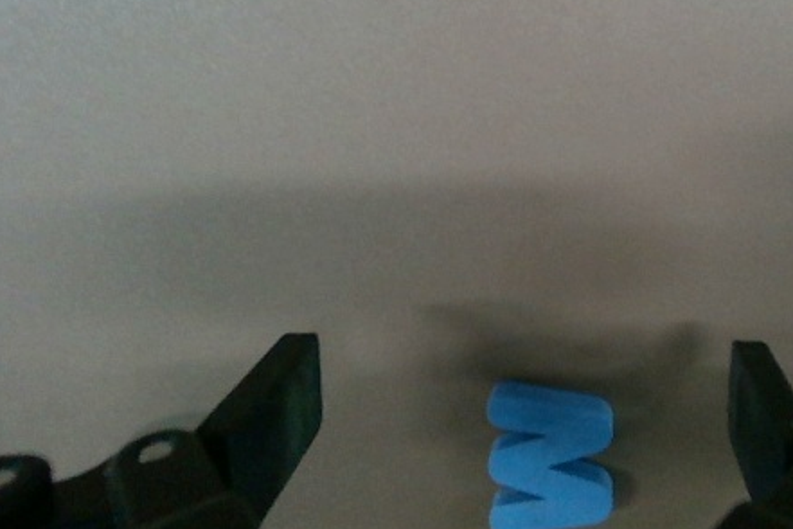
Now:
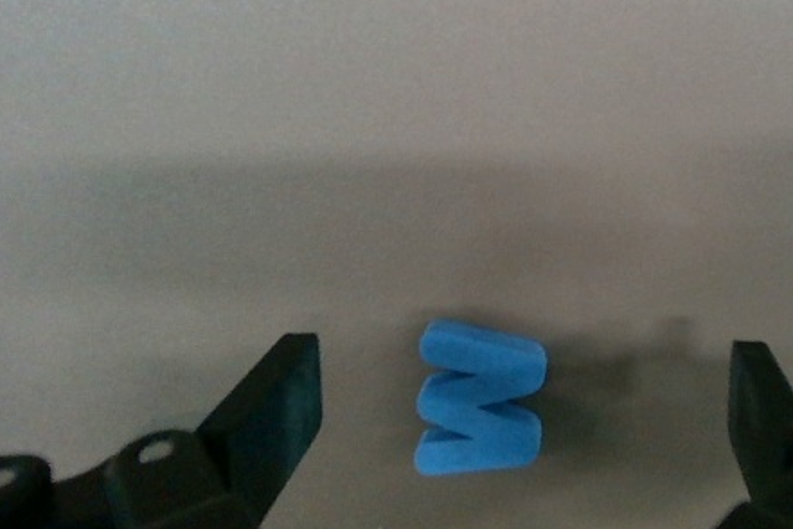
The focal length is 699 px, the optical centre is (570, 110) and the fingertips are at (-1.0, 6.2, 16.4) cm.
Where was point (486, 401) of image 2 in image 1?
[556, 461]
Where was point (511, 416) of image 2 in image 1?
[582, 474]
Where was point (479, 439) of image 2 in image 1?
[551, 500]
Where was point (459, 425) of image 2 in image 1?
[531, 486]
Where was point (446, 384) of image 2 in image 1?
[515, 446]
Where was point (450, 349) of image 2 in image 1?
[517, 412]
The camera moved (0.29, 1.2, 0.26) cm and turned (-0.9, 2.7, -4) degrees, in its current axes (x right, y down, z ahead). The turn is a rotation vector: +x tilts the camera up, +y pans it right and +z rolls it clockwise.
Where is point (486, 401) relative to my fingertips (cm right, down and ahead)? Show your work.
Match in image 1: (556, 461)
Lens distortion: small
With the camera's turn undone = (556, 461) rotated by (0.9, -2.7, 4) degrees = (499, 445)
Disparity in y = 445 − 401 = 44 px
Pixels from centre = 445 − 110 = 335 px
Depth = (focal length × move down − pixels from centre × move ahead) ÷ disparity = (699 × 1.2 − 335 × 0.26) ÷ 44 = (838.8 − 87.1) ÷ 44 = 751.7 ÷ 44 = 17.1 cm
Right of the camera = (x − centre x) × depth ÷ focal length = (486 − 570) × 17.1 ÷ 699 = -2.1 cm
Down from the camera = (y − centre y) × depth ÷ focal length = (401 − 110) × 17.1 ÷ 699 = 7.1 cm
Offset = (right, down, depth) − fingertips = (-2.1, 7.1, 17.1) − (-1.0, 6.2, 16.4) = (-1.1, 0.9, 0.7) cm
Is that point where the fingertips would close? maybe
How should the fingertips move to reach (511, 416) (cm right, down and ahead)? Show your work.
Match in image 1: (582, 474)
Lens distortion: small
With the camera's turn undone = (582, 474) rotated by (0.9, -2.7, 4) degrees = (524, 459)
Disparity in y = 459 − 416 = 43 px
Pixels from centre = 459 − 110 = 349 px
Depth = (focal length × move down − pixels from centre × move ahead) ÷ disparity = (699 × 1.2 − 349 × 0.26) ÷ 43 = (838.8 − 90.74) ÷ 43 = 748.06 ÷ 43 = 17.4 cm
Right of the camera = (x − centre x) × depth ÷ focal length = (511 − 570) × 17.4 ÷ 699 = -1.5 cm
Down from the camera = (y − centre y) × depth ÷ focal length = (416 − 110) × 17.4 ÷ 699 = 7.6 cm
Offset = (right, down, depth) − fingertips = (-1.5, 7.6, 17.4) − (-1.0, 6.2, 16.4) = (-0.5, 1.4, 1.0) cm
Is that point where the fingertips would close? maybe
